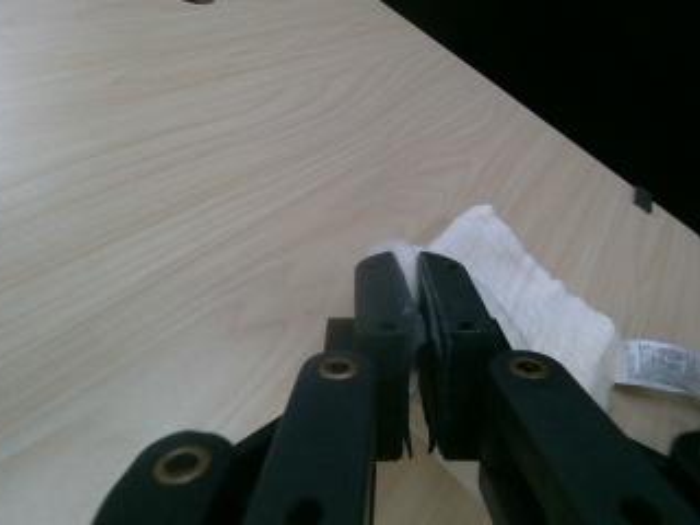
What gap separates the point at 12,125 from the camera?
0.794 ft

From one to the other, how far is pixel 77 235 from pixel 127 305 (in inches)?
1.70

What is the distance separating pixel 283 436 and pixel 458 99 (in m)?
0.469

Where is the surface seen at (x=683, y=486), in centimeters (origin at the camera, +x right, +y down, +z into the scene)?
(3.8, 2.6, 5.3)

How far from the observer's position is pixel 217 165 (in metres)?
0.280

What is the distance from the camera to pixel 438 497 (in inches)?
8.08

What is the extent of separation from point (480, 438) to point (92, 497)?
14.4cm

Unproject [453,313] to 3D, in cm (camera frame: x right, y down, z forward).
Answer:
(1.8, 0.9, 8.3)

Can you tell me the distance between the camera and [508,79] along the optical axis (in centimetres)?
60.4

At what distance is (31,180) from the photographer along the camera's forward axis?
0.226 metres

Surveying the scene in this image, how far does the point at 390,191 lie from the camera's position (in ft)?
1.079

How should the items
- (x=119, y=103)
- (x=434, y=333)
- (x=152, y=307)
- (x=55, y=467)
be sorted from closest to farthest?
(x=434, y=333) < (x=55, y=467) < (x=152, y=307) < (x=119, y=103)

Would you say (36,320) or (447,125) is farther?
(447,125)

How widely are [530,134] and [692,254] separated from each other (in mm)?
196

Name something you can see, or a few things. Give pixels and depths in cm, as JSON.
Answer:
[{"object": "tag", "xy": [668, 368], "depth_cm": 29.4}]

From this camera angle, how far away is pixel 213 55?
1.157ft

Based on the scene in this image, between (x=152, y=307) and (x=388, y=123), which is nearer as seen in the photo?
(x=152, y=307)

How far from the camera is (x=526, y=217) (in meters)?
0.377
